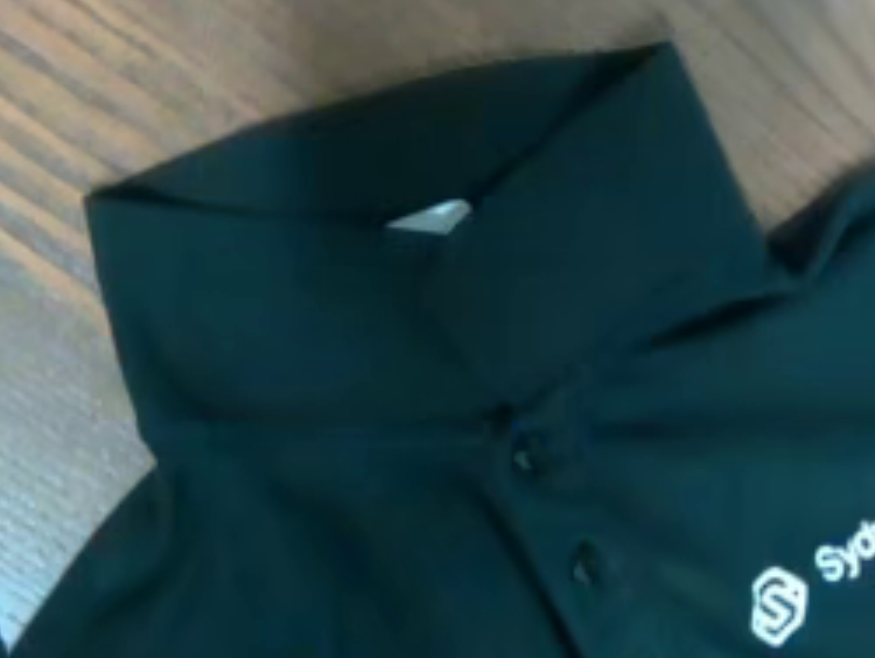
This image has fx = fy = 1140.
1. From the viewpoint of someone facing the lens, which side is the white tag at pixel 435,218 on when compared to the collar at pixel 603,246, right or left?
right
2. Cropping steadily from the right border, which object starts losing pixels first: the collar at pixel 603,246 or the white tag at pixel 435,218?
the collar
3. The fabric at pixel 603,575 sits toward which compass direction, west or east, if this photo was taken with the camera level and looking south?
west
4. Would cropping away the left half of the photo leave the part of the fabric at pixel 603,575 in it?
yes
